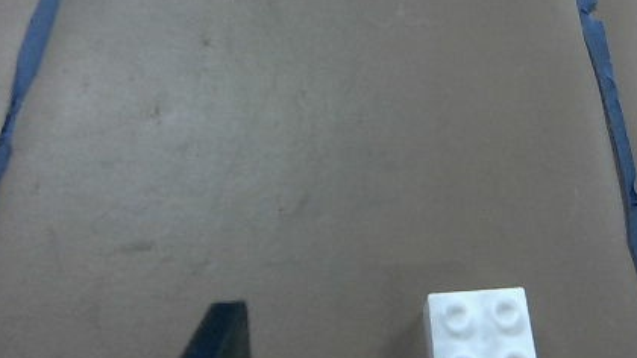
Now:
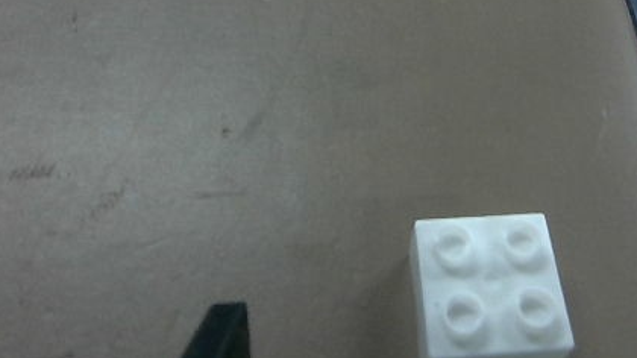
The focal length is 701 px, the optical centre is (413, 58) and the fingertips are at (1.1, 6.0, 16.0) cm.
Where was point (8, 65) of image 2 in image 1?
[109, 155]
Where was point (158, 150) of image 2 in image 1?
[231, 227]
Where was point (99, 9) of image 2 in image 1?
[175, 104]
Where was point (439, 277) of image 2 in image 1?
[446, 338]
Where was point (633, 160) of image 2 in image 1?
[596, 232]
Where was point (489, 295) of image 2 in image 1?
[481, 352]
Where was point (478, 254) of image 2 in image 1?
[474, 322]
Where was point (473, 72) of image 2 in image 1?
[473, 156]
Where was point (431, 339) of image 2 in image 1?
out of view
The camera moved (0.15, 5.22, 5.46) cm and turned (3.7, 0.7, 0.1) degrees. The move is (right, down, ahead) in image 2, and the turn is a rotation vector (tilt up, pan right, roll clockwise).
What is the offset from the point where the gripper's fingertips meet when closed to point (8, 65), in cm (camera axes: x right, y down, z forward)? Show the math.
In image 1: (109, 155)
Lens distortion: small
With the camera's turn undone = (109, 155) rotated by (-3.7, -0.7, -0.1) degrees = (96, 203)
Parallax in y = 203 - 65 = 138 px
Pixels from centre = 203 - 58 = 145 px
Depth = (focal length * move down - pixels from centre * move ahead) / parallax = (701 * 5.22 - 145 * 5.46) / 138 = (3659.22 - 791.7) / 138 = 2867.52 / 138 = 20.8 cm
Right of the camera = (x - centre x) * depth / focal length = (8 - 413) * 20.8 / 701 = -12.0 cm
Down from the camera = (y - centre y) * depth / focal length = (65 - 58) * 20.8 / 701 = 0.2 cm
Offset = (right, down, depth) - fingertips = (-12.0, 0.2, 20.8) - (1.1, 6.0, 16.0) = (-13.1, -5.8, 4.8) cm
Would closing now pinch that exact spot? no
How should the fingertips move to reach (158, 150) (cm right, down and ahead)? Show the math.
In image 1: (231, 227)
Lens distortion: small
With the camera's turn undone = (231, 227) rotated by (-3.7, -0.7, -0.1) degrees = (219, 277)
Parallax in y = 277 - 150 = 127 px
Pixels from centre = 277 - 58 = 219 px
Depth = (focal length * move down - pixels from centre * move ahead) / parallax = (701 * 5.22 - 219 * 5.46) / 127 = (3659.22 - 1195.74) / 127 = 2463.48 / 127 = 19.4 cm
Right of the camera = (x - centre x) * depth / focal length = (158 - 413) * 19.4 / 701 = -7.1 cm
Down from the camera = (y - centre y) * depth / focal length = (150 - 58) * 19.4 / 701 = 2.5 cm
Offset = (right, down, depth) - fingertips = (-7.1, 2.5, 19.4) - (1.1, 6.0, 16.0) = (-8.2, -3.5, 3.4) cm
Would closing now pinch that exact spot? no
